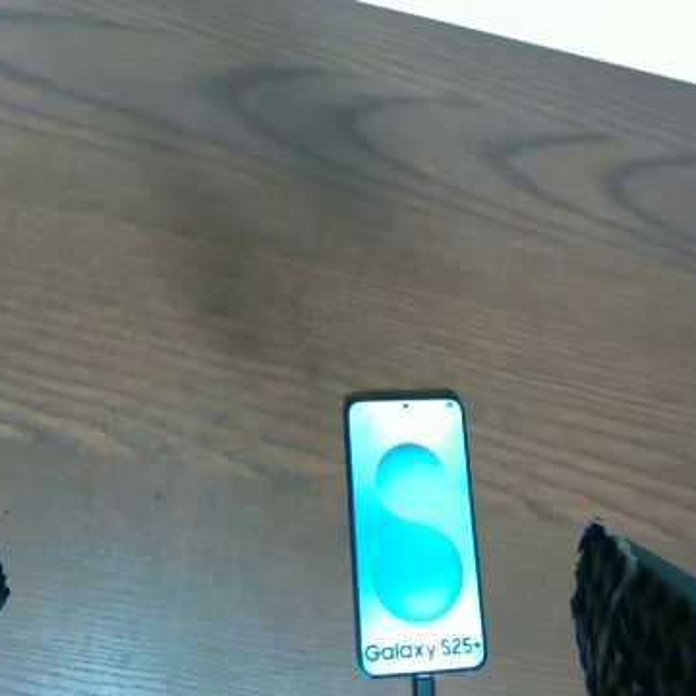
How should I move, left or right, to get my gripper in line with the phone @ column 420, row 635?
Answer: right
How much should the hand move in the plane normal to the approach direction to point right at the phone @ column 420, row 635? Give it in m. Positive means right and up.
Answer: (0.07, -0.23)
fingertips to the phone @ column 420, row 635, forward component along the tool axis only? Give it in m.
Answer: 0.18
